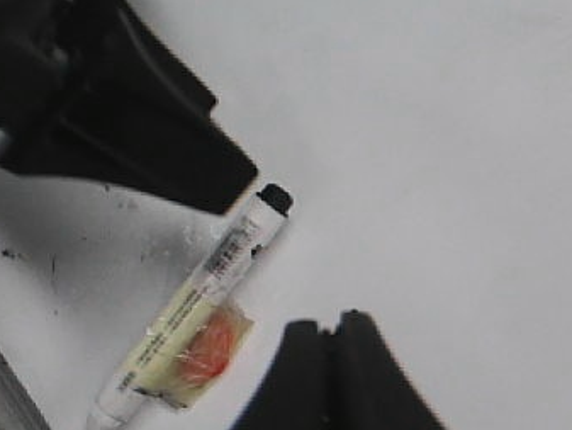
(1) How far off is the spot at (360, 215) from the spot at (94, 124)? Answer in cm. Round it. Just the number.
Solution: 14
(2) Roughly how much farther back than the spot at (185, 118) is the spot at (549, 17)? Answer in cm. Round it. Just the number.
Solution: 8
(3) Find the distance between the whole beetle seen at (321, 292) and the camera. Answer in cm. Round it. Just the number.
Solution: Not found
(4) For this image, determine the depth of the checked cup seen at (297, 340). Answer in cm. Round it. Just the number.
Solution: Not found
